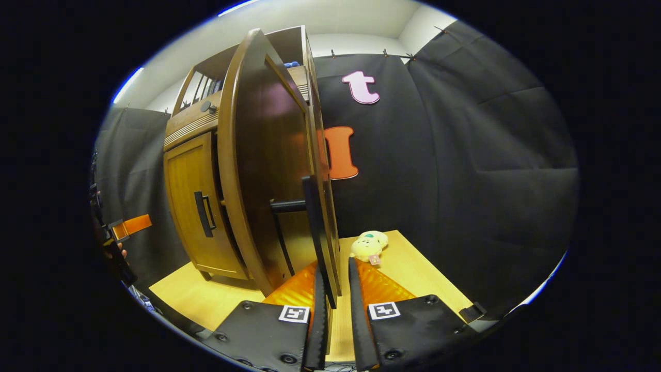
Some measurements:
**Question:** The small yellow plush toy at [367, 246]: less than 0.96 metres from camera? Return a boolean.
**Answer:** true

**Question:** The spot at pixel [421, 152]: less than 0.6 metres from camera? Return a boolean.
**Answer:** false

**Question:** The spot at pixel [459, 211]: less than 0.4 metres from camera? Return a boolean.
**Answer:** false

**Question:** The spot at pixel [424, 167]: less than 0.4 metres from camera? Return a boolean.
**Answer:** false

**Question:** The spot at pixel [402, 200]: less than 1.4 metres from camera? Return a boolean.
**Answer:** true

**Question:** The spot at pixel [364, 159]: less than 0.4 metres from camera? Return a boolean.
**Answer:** false

